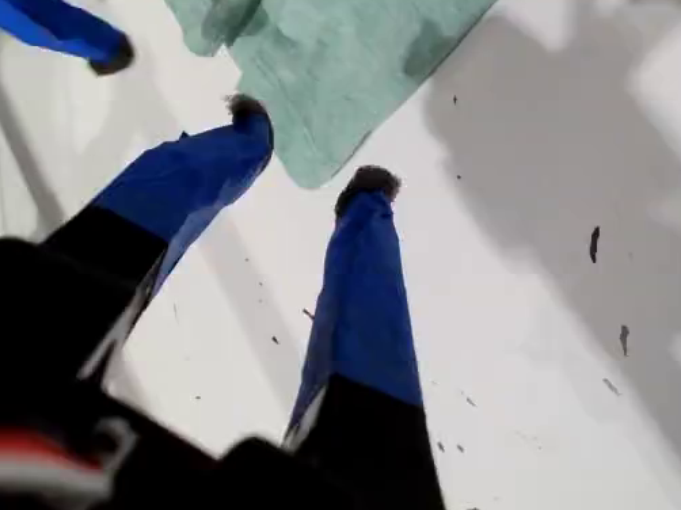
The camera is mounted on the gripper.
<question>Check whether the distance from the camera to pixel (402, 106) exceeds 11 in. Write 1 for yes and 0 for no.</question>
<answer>0</answer>
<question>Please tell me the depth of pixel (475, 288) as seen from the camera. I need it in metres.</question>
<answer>approx. 0.229 m</answer>
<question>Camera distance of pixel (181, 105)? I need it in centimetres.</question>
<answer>approx. 32.2 cm</answer>
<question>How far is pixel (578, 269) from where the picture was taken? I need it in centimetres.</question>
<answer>approx. 20.2 cm</answer>
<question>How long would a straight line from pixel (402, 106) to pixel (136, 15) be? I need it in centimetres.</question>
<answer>approx. 17.2 cm</answer>
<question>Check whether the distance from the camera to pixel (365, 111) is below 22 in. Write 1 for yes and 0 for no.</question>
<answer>1</answer>
